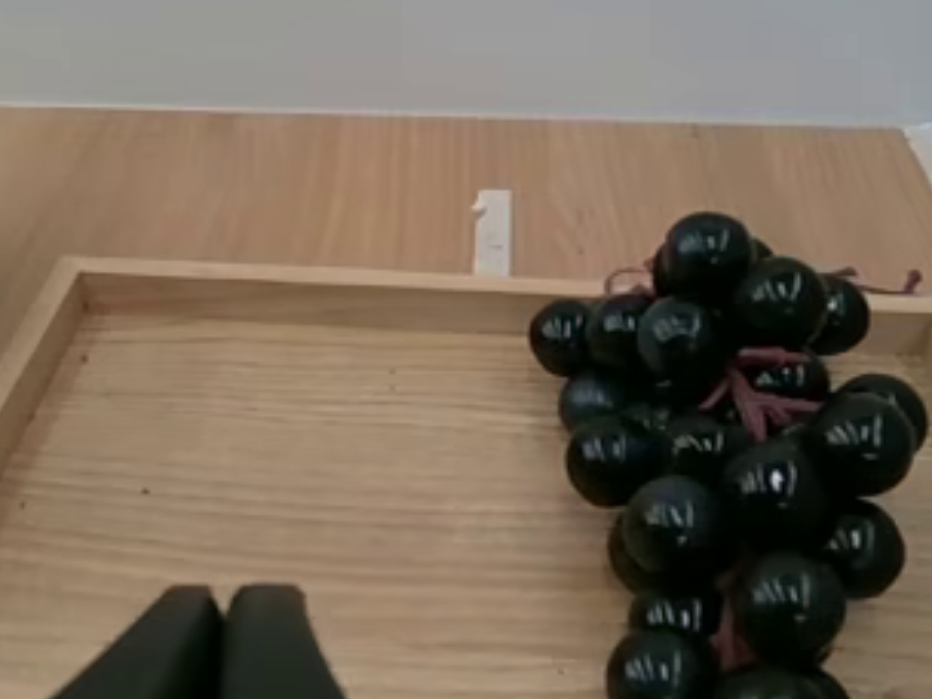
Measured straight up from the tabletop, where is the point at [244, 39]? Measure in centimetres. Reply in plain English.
It's 3.2 cm up.
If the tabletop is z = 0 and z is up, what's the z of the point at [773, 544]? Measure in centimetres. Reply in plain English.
Its height is 4.1 cm.
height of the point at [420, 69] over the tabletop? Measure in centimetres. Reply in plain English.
It's 2.0 cm up.
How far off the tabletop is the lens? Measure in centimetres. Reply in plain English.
It's 21.9 cm up.
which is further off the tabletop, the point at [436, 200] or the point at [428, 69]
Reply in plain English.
It's the point at [428, 69].
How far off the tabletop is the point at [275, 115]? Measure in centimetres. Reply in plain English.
Its height is 0.0 cm.
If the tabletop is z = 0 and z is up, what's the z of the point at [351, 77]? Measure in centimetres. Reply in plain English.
Its height is 1.6 cm.
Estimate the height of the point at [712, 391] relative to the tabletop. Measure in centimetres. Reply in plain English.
It's 4.0 cm up.
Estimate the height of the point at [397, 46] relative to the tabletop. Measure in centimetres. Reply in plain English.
Its height is 2.9 cm.
